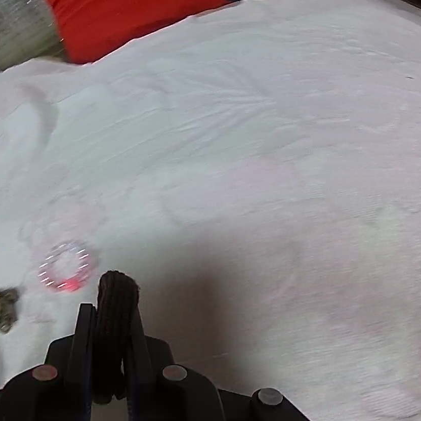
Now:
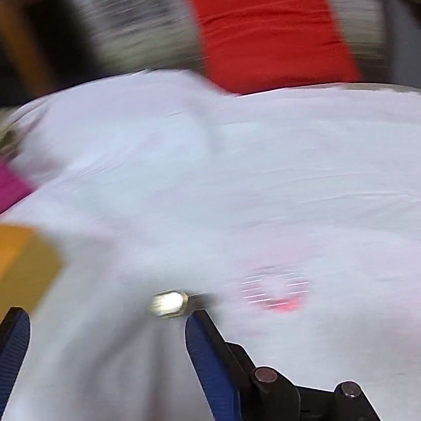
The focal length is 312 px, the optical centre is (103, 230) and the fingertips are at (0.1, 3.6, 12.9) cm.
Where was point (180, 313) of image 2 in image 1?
out of view
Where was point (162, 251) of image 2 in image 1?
out of view
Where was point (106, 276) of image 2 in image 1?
out of view
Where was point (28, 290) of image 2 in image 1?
out of view
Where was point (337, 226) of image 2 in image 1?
[137, 176]
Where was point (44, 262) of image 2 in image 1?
out of view
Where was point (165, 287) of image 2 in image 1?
out of view
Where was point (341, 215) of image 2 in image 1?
[145, 161]
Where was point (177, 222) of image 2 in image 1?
[0, 220]
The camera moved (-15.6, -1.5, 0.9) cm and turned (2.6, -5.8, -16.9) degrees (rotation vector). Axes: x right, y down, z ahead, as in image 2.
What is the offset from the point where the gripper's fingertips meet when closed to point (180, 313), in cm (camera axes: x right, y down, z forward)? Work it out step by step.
Same point in image 1: out of view, so can't triangulate
Depth ≈ 25.7 cm
Right of the camera ≈ 6.6 cm
Down from the camera ≈ 7.2 cm
From the fingertips = (right, down, depth) - fingertips = (6.6, 7.2, 25.7) - (0.1, 3.6, 12.9) = (6.5, 3.6, 12.8) cm
Would closing now pinch that exact spot? no
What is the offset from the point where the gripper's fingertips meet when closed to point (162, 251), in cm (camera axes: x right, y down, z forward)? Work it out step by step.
Same point in image 1: out of view, so can't triangulate
Depth ≈ 31.6 cm
Right of the camera = (x - centre x) * depth / focal length = (162 - 103) * 31.6 / 312 = 6.0 cm
Down from the camera = (y - centre y) * depth / focal length = (251 - 230) * 31.6 / 312 = 2.1 cm
From the fingertips = (right, down, depth) - fingertips = (6.0, 2.1, 31.6) - (0.1, 3.6, 12.9) = (5.9, -1.5, 18.7) cm
Would closing now pinch that exact spot? no
